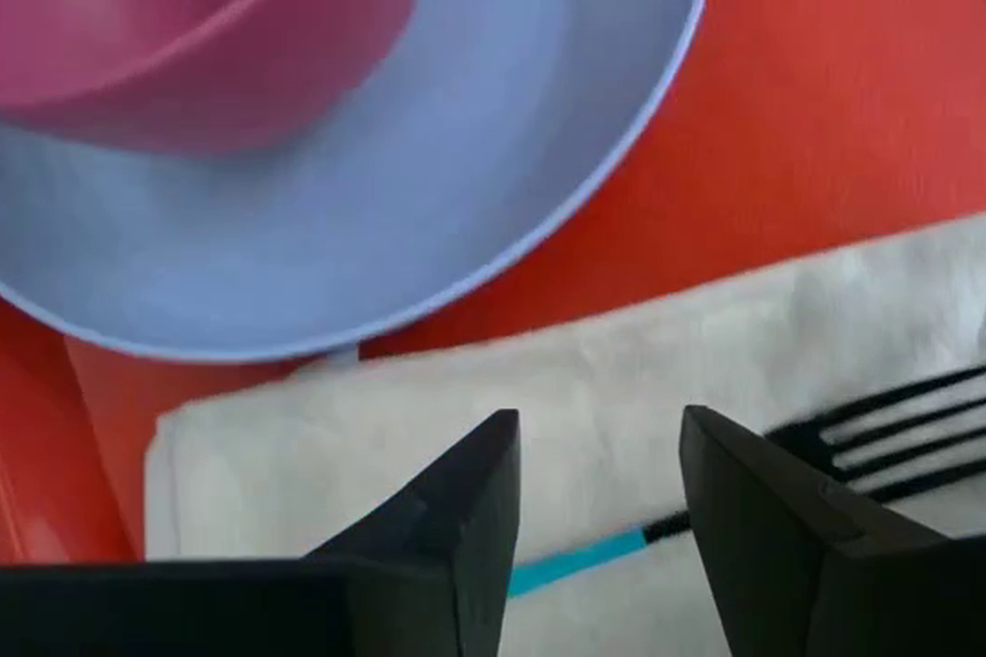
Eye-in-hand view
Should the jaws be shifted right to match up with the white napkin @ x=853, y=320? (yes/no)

Yes

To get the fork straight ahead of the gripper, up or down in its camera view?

Down

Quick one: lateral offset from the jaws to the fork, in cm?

Right by 5.6 cm

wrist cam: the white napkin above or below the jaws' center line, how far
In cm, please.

Up by 0.4 cm

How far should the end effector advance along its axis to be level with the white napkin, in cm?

About 5.0 cm

